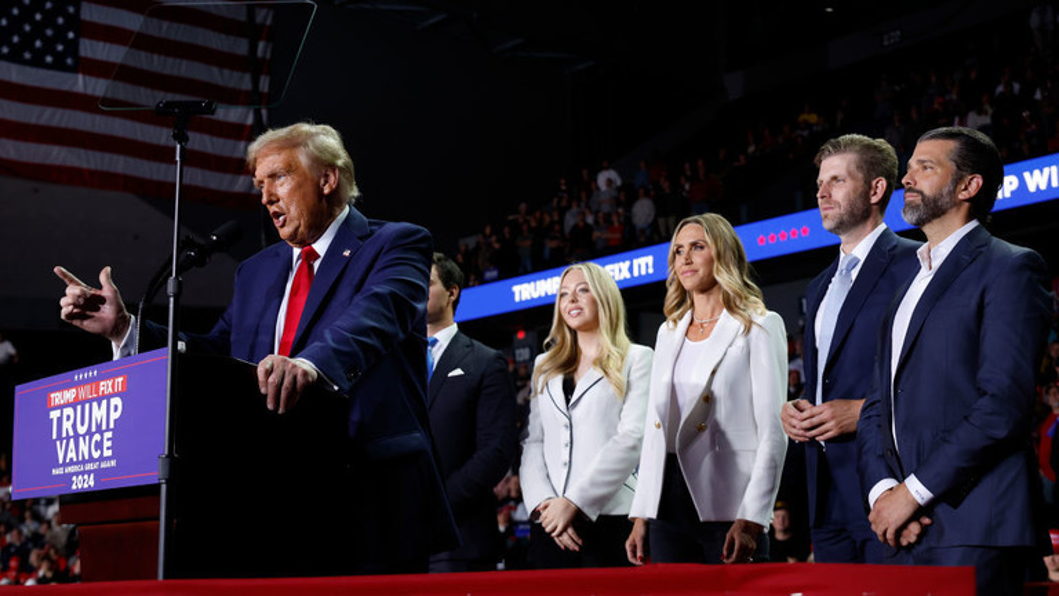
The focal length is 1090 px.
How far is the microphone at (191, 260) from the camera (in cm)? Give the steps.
Edge pixels: (134, 318), (241, 224)
True span across the line of sight ≈ 31.0 cm
Apparent span = √((241 - 134)² + (318 - 224)²) = 142 px
Distance from the camera = focal length × true span / apparent span = 1090 × 31.0 / 142 = 238.0 cm
